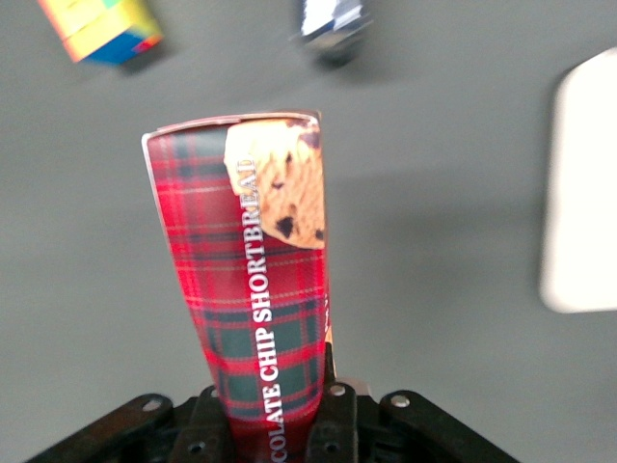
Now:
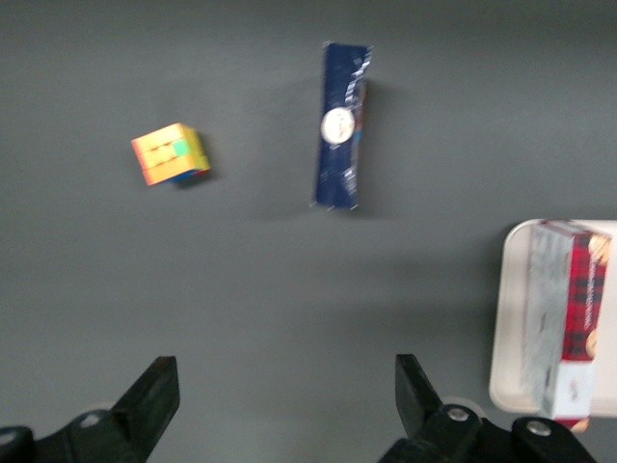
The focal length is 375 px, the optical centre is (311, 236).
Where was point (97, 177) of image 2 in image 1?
[50, 46]
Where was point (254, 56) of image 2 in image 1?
out of view
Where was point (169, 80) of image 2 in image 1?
out of view
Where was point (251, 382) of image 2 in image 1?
hidden
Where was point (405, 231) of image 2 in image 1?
[475, 61]
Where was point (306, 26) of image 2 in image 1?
out of view
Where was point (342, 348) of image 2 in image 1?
[402, 236]
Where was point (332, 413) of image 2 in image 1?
[395, 317]
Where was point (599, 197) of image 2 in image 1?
out of view
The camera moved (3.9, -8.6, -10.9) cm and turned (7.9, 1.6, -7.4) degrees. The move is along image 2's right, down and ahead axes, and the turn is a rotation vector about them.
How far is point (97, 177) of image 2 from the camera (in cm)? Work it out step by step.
Match in image 1: (50, 46)
Lens distortion: small
Corrected for the turn = (50, 46) rotated by (-7.9, -1.6, 7.4) degrees = (74, 74)
Shift in y = 74 - 177 = -103 px
Pixels from centre = 74 - 236 = -162 px
Depth = (focal length · move down - pixels from centre · move ahead) / shift = (375 · (-8.6) - (-162) · (-10.9)) / (-103) = (-3225 - 1765.8) / (-103) = -4990.8 / (-103) = 48.5 cm
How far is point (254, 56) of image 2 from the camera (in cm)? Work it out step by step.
Match in image 1: out of view, so can't triangulate
Depth by eye ≈ 44.8 cm
